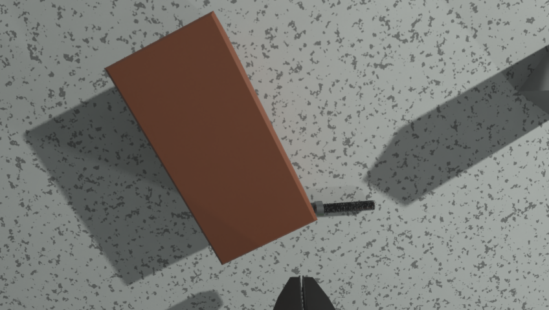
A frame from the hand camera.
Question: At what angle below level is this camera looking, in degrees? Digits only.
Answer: 79

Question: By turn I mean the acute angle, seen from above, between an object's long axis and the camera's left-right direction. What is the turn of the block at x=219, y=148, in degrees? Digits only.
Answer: 64

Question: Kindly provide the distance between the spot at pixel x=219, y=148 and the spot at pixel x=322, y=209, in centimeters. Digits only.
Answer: 7.3

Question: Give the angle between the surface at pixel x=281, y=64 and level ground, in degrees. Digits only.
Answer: 0

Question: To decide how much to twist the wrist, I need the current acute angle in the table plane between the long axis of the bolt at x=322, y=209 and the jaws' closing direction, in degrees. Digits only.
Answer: 3

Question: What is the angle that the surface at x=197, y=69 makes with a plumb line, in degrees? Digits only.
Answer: 90

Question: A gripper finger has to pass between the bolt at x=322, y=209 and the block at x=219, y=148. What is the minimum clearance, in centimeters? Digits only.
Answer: 0.7

